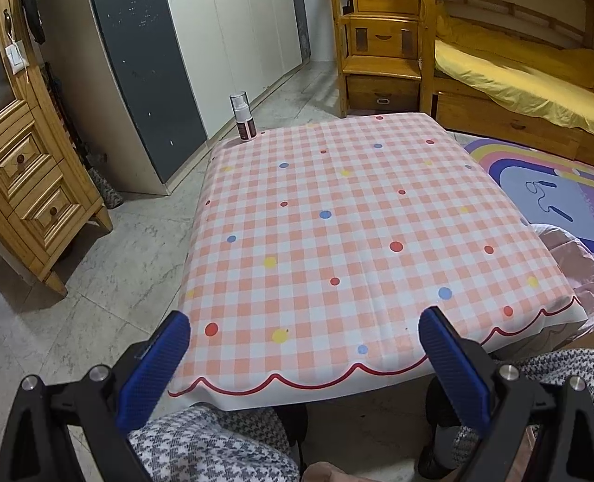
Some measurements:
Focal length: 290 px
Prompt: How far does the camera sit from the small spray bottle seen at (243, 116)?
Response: 0.492 m

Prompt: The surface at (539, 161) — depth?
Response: 1.023 m

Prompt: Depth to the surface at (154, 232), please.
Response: 1.051 m

